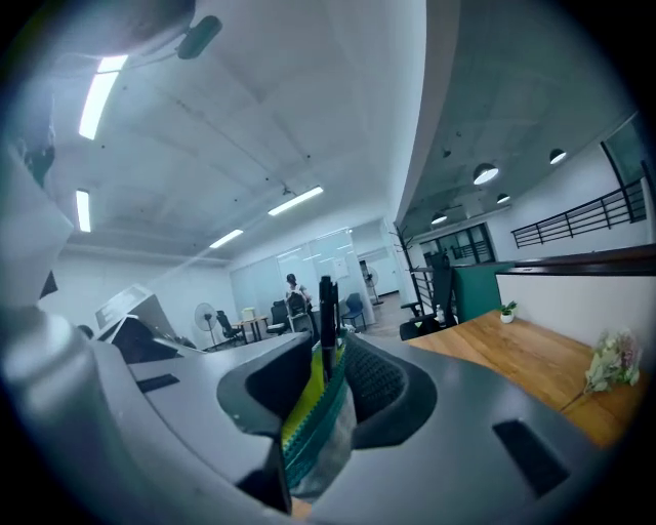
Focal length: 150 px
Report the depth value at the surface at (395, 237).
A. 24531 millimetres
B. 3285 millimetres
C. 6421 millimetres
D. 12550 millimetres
B. 3285 millimetres
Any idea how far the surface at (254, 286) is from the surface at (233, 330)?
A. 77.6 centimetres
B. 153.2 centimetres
B. 153.2 centimetres
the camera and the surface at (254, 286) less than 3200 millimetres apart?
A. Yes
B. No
B. No
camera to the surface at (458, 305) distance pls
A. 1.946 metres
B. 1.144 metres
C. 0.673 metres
B. 1.144 metres
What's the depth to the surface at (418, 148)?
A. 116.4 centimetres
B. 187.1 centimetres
A. 116.4 centimetres
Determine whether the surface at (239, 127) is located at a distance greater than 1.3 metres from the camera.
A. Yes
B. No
A. Yes
